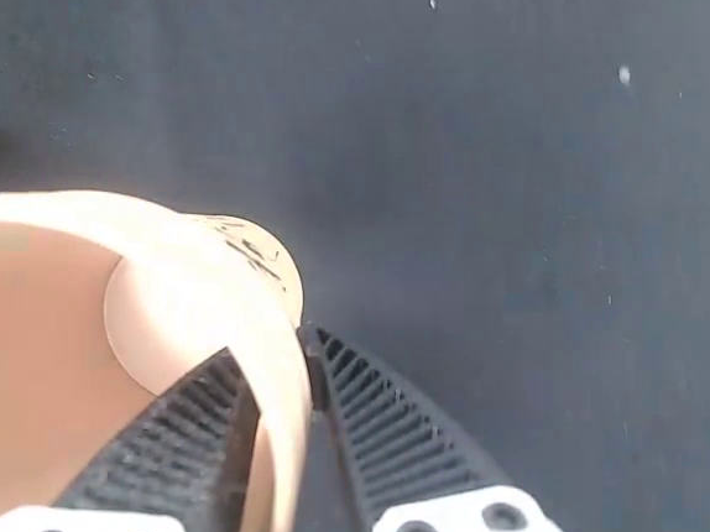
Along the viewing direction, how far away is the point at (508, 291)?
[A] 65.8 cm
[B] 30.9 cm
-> B
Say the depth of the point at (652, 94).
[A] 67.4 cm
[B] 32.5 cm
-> B
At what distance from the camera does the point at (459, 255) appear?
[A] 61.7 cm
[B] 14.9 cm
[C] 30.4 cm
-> C
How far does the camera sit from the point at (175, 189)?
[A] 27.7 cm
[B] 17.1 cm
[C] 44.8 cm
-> A
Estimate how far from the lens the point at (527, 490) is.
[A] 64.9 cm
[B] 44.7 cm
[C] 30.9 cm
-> C
